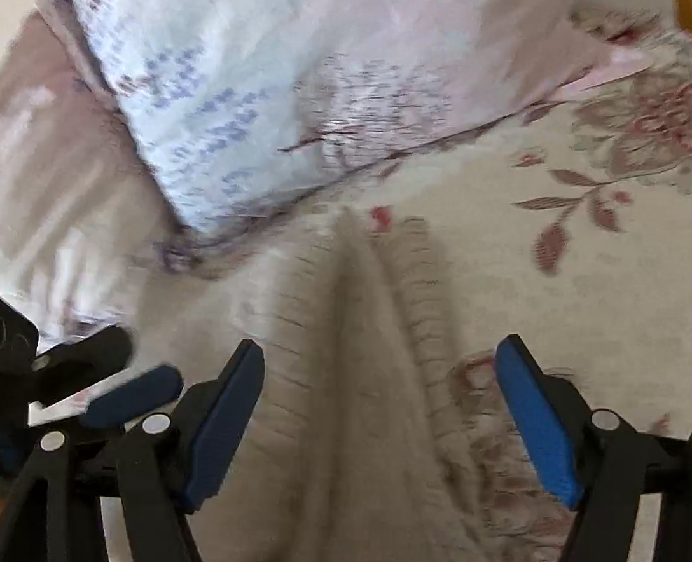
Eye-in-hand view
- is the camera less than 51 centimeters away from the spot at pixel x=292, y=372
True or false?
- True.
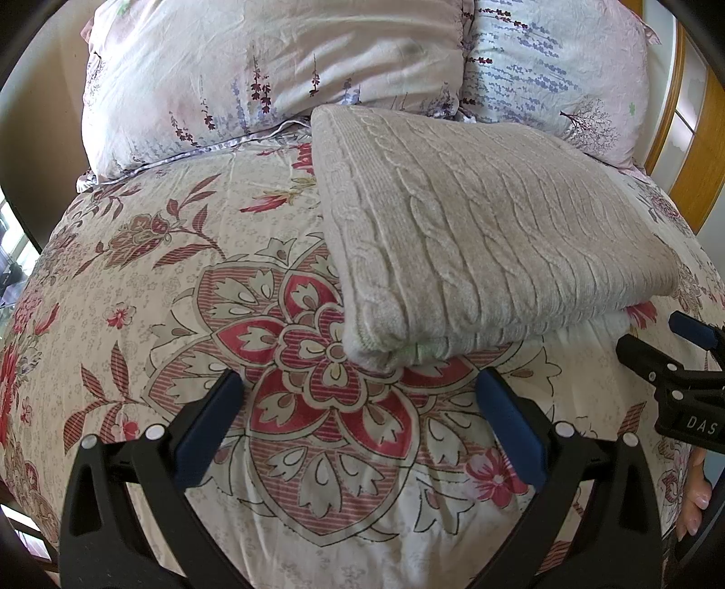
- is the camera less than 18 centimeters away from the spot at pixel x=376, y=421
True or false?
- True.
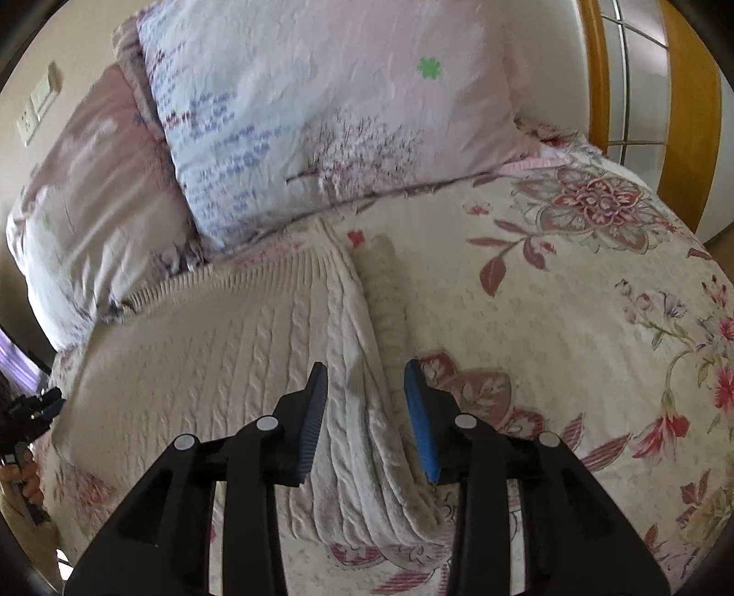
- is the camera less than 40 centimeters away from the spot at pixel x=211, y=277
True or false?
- True.
